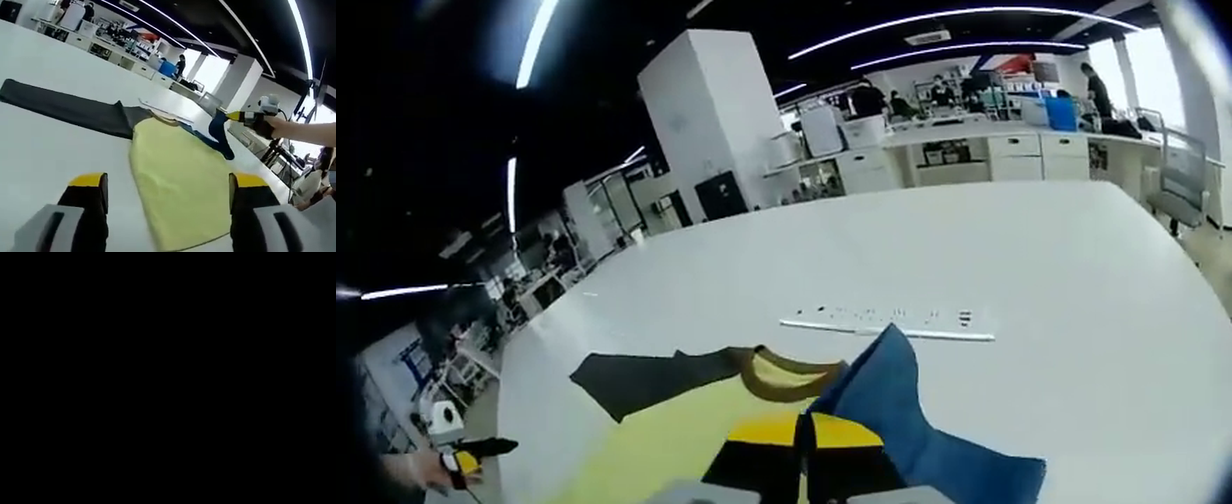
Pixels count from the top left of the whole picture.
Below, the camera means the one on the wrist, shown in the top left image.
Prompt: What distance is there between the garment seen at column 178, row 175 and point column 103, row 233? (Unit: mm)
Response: 237 millimeters.

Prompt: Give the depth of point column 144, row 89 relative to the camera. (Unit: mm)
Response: 785 millimeters.

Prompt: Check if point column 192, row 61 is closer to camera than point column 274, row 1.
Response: No.

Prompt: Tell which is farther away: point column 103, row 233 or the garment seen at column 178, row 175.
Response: The garment seen at column 178, row 175.

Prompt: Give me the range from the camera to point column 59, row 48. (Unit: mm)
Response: 575 millimeters.

